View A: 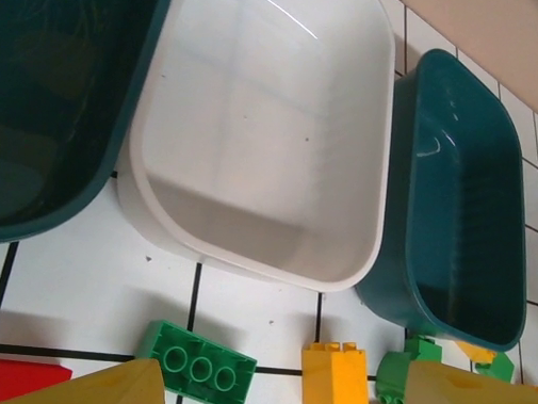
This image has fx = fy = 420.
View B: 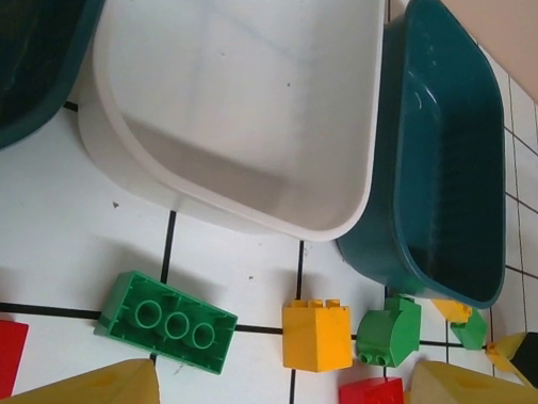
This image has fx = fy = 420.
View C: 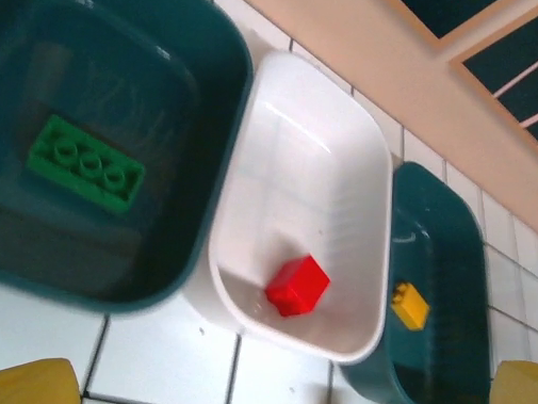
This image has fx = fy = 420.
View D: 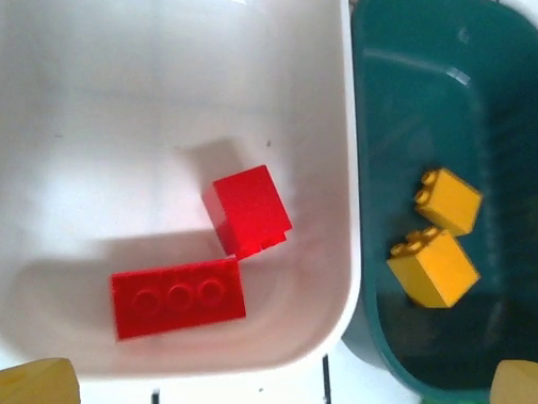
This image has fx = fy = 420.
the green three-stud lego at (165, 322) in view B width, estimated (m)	0.03
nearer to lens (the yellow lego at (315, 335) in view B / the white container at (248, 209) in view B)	white container
